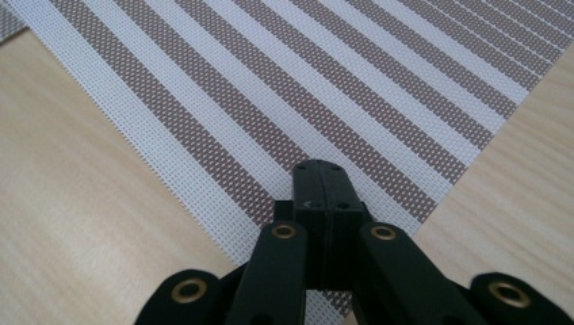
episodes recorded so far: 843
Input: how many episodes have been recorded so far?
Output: 843 episodes have been recorded so far.
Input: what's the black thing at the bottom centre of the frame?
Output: It's a black robot gripper with brass-coloured rings at its joints.
Input: By what amount is the point at <305, 81> deeper than the spot at pixel <111, 245> in centimeters? Round it.
Output: 3
Input: Am I right that the spot at pixel <391, 146> is closer to the camera than the spot at pixel <527, 33>, or not?
Output: Yes
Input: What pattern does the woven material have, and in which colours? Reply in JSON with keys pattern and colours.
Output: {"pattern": "stripes", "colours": ["brown", "white"]}
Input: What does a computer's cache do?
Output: It keeps recently or often used data somewhere quick to reach so it can be fetched faster.
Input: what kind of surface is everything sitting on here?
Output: Light wood-look tabletop
